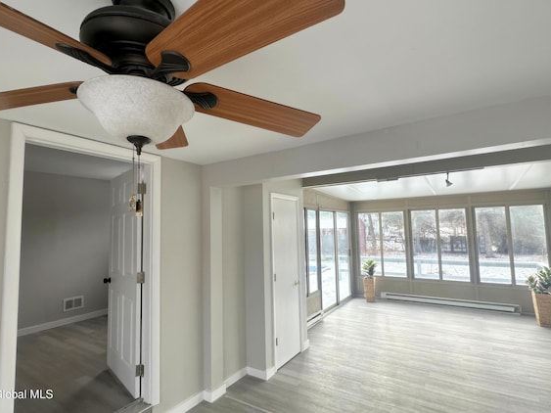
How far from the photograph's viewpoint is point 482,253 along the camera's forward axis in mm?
5880

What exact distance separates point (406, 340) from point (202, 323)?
3048 mm

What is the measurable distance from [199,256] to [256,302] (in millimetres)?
868

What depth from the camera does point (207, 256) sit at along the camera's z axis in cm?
282

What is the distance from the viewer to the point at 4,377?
1.57 m

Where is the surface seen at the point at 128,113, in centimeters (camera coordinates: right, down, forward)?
(-37, -23, 69)

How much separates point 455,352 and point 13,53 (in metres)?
4.92

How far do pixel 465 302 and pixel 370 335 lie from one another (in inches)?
113

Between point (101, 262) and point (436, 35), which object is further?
point (101, 262)

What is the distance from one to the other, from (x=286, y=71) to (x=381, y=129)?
101 centimetres

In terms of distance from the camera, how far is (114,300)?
296 cm

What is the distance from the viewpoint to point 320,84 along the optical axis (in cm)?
138

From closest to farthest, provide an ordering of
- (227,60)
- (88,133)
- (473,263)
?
(227,60)
(88,133)
(473,263)

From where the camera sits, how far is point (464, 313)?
5448mm

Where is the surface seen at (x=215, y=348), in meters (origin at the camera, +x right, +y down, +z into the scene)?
(-0.60, 1.43, 2.81)

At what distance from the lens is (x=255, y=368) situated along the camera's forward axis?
3.14 meters

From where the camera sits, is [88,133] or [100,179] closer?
[88,133]

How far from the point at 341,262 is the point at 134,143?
5.99 meters

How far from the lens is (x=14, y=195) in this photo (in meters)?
1.67

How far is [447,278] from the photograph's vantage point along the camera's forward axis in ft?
20.2

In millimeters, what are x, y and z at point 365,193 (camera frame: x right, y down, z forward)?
(1787, -264, 5645)

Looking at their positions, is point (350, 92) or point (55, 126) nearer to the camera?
point (350, 92)

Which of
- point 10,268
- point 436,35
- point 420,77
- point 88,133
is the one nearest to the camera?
point 436,35
